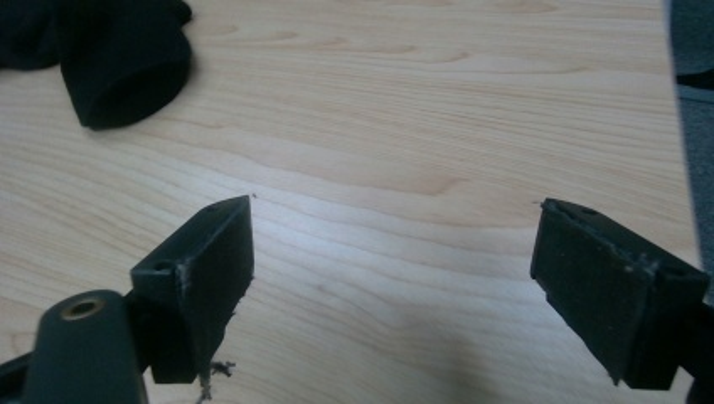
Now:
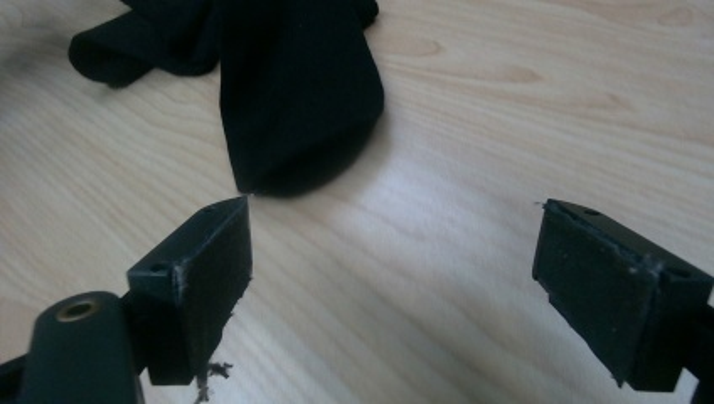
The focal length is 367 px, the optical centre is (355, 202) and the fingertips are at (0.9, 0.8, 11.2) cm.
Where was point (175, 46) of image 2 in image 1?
[20, 46]
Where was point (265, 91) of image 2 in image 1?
[99, 61]
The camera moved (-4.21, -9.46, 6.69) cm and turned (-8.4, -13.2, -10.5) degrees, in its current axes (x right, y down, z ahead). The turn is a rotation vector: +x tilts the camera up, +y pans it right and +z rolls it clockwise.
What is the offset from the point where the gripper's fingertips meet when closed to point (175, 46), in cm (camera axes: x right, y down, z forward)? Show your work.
In image 1: (20, 46)
Lens distortion: small
Corrected for the turn = (20, 46) rotated by (8.4, 13.2, 10.5) degrees = (164, -40)
Disparity in y = -40 − 46 = -86 px
Pixels from centre = -40 − 202 = -242 px
Depth = (focal length × move down − pixels from centre × move ahead) / disparity = (367 × (-9.46) − (-242) × 6.69) / (-86) = (-3471.82 − (-1618.98)) / (-86) = -1852.84 / (-86) = 21.5 cm
Right of the camera ≈ -10.6 cm
Down from the camera ≈ -9.3 cm
Offset = (right, down, depth) − fingertips = (-10.6, -9.3, 21.5) − (0.9, 0.8, 11.2) = (-11.5, -10.1, 10.3) cm
If I closed now, would that point be between the fingertips? no
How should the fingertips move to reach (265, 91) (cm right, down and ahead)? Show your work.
In image 1: (99, 61)
Lens distortion: small
Corrected for the turn = (99, 61) rotated by (8.4, 13.2, 10.5) degrees = (227, -20)
Disparity in y = -20 − 91 = -111 px
Pixels from centre = -20 − 202 = -222 px
Depth = (focal length × move down − pixels from centre × move ahead) / disparity = (367 × (-9.46) − (-222) × 6.69) / (-111) = (-3471.82 − (-1485.18)) / (-111) = -1986.64 / (-111) = 17.9 cm
Right of the camera = (x − centre x) × depth / focal length = (265 − 355) × 17.9 / 367 = -4.4 cm
Down from the camera = (y − centre y) × depth / focal length = (91 − 202) × 17.9 / 367 = -5.4 cm
Offset = (right, down, depth) − fingertips = (-4.4, -5.4, 17.9) − (0.9, 0.8, 11.2) = (-5.3, -6.2, 6.7) cm
If I closed now, would that point be between the fingertips? no
